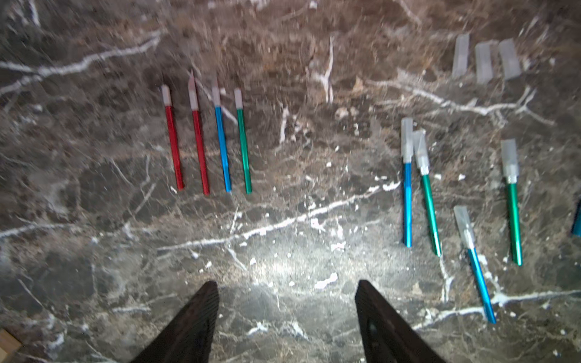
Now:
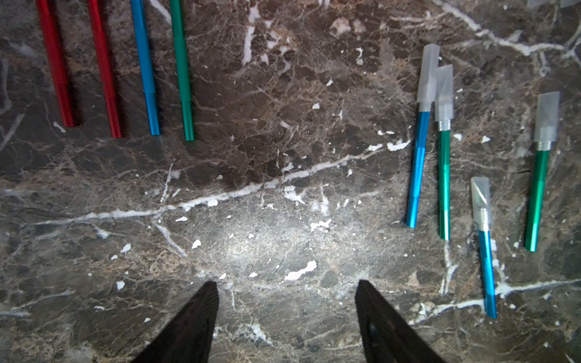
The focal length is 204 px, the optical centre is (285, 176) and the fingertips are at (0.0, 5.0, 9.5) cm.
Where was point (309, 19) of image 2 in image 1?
[320, 111]
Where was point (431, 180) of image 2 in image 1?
[421, 210]
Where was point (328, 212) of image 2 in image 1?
[343, 236]
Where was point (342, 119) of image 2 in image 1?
[347, 171]
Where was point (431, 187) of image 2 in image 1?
[422, 215]
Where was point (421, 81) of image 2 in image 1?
[402, 142]
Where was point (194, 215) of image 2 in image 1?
[251, 241]
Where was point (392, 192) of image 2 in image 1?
[391, 220]
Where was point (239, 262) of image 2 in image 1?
[281, 274]
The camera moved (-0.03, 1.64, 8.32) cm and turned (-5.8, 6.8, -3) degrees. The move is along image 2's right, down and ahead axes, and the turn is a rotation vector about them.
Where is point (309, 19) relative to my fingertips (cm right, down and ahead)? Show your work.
Same point in image 1: (320, 111)
Lens distortion: small
With the camera's turn undone = (320, 111) rotated by (5.8, -6.8, 3) degrees = (300, 90)
Parallax in y = 90 - 19 = 71 px
Pixels from centre = 90 - 176 = -86 px
Depth = (focal length × move down - pixels from centre × move ahead) / parallax = (204 × 1.64 - (-86) × 8.32) / 71 = (334.56 - (-715.52)) / 71 = 1050.08 / 71 = 14.8 cm
Right of the camera ≈ 1.7 cm
Down from the camera ≈ -10.7 cm
Offset = (right, down, depth) - fingertips = (1.7, -10.7, 14.8) - (0.0, 5.0, 9.5) = (1.7, -15.7, 5.3) cm
Between the fingers? no
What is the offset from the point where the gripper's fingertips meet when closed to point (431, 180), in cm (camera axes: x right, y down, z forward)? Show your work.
Same point in image 1: (421, 210)
Lens distortion: small
With the camera's turn undone = (421, 210) rotated by (5.8, -6.8, 3) degrees = (386, 193)
Parallax in x = 386 - 431 = -45 px
Pixels from centre = 386 - 285 = 101 px
Depth = (focal length × move right - pixels from centre × move ahead) / parallax = (204 × (-0.03) - 101 × 8.32) / (-45) = (-6.12 - 840.32) / (-45) = -846.44 / (-45) = 18.8 cm
Right of the camera = (x - centre x) × depth / focal length = (431 - 285) × 18.8 / 204 = 13.5 cm
Down from the camera = (y - centre y) × depth / focal length = (180 - 176) × 18.8 / 204 = 0.4 cm
Offset = (right, down, depth) - fingertips = (13.5, 0.4, 18.8) - (0.0, 5.0, 9.5) = (13.5, -4.6, 9.3) cm
Between the fingers? no
